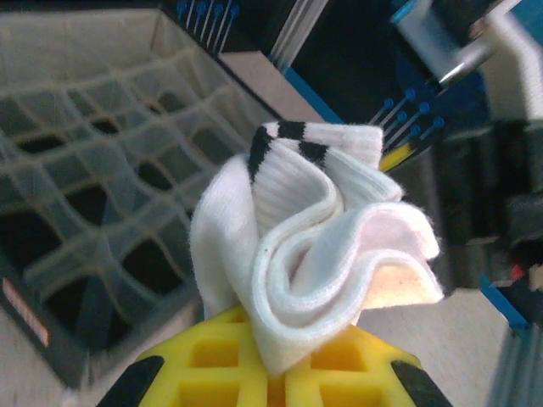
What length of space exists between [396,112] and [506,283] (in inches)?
22.26

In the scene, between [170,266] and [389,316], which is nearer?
[170,266]

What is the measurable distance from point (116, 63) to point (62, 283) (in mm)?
303

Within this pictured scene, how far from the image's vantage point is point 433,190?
0.128 meters

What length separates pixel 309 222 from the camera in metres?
0.074

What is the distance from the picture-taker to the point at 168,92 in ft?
1.367

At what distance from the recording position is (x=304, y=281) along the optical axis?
6.3 centimetres

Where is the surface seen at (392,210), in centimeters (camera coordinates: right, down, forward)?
(2.5, 0.2, 6.7)

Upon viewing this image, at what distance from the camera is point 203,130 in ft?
1.291

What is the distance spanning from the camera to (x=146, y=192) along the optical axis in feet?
1.169

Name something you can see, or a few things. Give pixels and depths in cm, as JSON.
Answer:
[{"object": "white sock", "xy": [305, 246], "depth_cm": 6.9}]

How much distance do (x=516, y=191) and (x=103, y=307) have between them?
0.997ft

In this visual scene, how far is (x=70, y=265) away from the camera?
29.1 centimetres

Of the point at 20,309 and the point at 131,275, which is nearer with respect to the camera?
the point at 20,309

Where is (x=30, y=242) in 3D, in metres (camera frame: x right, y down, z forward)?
(-0.209, 0.035, 0.283)

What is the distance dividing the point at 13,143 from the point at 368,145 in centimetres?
36.6

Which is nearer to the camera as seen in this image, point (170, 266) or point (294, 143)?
point (294, 143)

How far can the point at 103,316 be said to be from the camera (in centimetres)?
28.2
